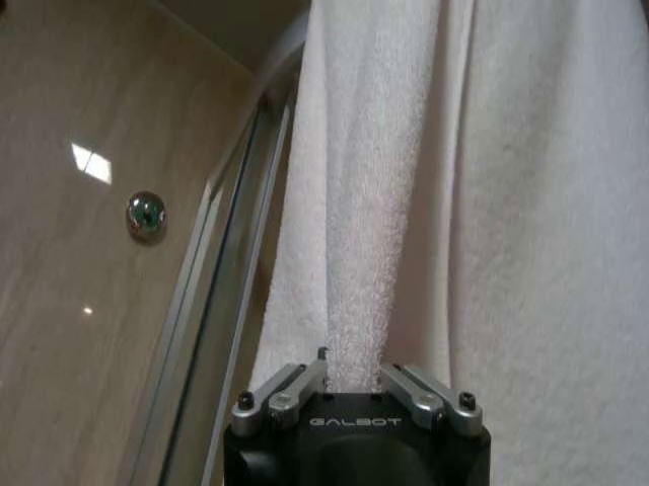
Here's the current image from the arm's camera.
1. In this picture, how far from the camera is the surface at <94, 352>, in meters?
The surface at <94, 352> sits about 0.700 m away.
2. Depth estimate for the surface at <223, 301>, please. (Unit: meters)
0.457 m or so.
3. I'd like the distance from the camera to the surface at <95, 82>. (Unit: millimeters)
I'd estimate 817 mm.
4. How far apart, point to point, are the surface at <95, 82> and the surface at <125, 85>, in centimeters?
Somewhere around 6.3 cm.
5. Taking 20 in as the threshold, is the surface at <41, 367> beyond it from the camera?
yes
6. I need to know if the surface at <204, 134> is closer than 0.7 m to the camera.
no
